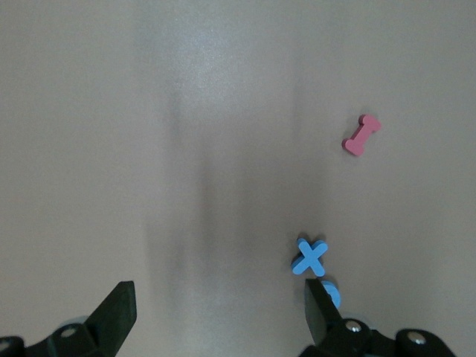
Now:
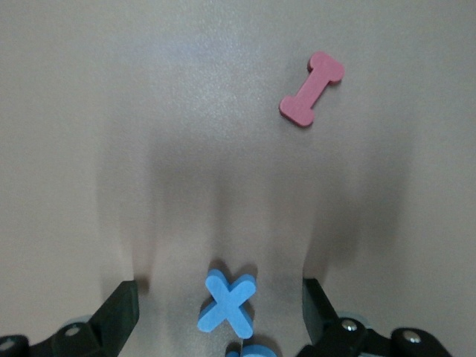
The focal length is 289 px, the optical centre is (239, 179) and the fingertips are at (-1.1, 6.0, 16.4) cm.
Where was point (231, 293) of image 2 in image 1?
[313, 251]
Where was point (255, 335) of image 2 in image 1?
[325, 274]
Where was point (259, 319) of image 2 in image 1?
[326, 265]
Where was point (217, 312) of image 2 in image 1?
[305, 262]
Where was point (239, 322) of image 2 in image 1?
[317, 267]
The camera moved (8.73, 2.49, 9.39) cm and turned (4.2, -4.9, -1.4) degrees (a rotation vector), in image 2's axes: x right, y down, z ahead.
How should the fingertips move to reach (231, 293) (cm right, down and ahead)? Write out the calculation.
In image 1: (313, 251)
Lens distortion: small
Without the rotation = (313, 251) rotated by (-4.2, 4.9, 1.4) degrees = (340, 278)
Disparity in x = 340 - 231 = 109 px
Pixels from centre = 340 - 239 = 101 px
Depth = (focal length · move right - pixels from centre · move ahead) / disparity = (289 · 8.73 - 101 · 9.39) / 109 = (2522.97 - 948.39) / 109 = 1574.58 / 109 = 14.4 cm
Right of the camera = (x - centre x) · depth / focal length = (231 - 239) · 14.4 / 289 = -0.4 cm
Down from the camera = (y - centre y) · depth / focal length = (293 - 179) · 14.4 / 289 = 5.7 cm
Offset = (right, down, depth) - fingertips = (-0.4, 5.7, 14.4) - (-1.1, 6.0, 16.4) = (0.7, -0.3, -2.0) cm
Between the fingers? yes
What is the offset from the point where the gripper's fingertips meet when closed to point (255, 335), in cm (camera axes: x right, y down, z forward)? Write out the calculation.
In image 1: (325, 274)
Lens distortion: small
Without the rotation = (325, 274) rotated by (-4.2, 4.9, 1.4) degrees = (353, 304)
Disparity in x = 353 - 255 = 98 px
Pixels from centre = 353 - 239 = 114 px
Depth = (focal length · move right - pixels from centre · move ahead) / disparity = (289 · 8.73 - 114 · 9.39) / 98 = (2522.97 - 1070.46) / 98 = 1452.51 / 98 = 14.8 cm
Right of the camera = (x - centre x) · depth / focal length = (255 - 239) · 14.8 / 289 = 0.8 cm
Down from the camera = (y - centre y) · depth / focal length = (335 - 179) · 14.8 / 289 = 8.0 cm
Offset = (right, down, depth) - fingertips = (0.8, 8.0, 14.8) - (-1.1, 6.0, 16.4) = (1.9, 2.0, -1.6) cm
Between the fingers? no
